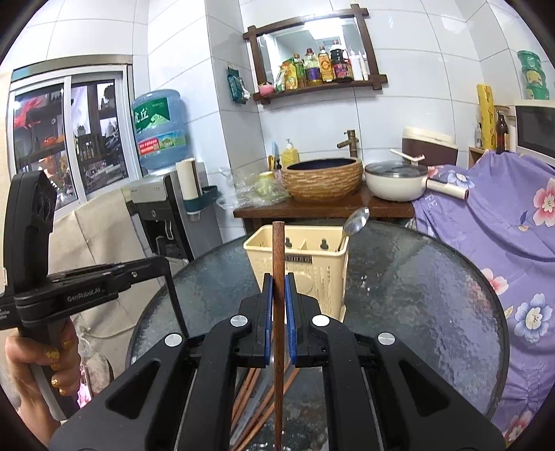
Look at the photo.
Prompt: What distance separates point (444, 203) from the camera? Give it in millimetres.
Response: 605 millimetres

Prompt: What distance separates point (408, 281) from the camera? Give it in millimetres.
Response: 369 millimetres

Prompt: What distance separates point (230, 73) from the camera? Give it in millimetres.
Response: 887 millimetres

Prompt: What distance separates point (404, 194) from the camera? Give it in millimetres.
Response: 698 millimetres

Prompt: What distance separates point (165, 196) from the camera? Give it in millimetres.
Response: 819 millimetres

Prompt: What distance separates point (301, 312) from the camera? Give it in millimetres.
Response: 91 millimetres

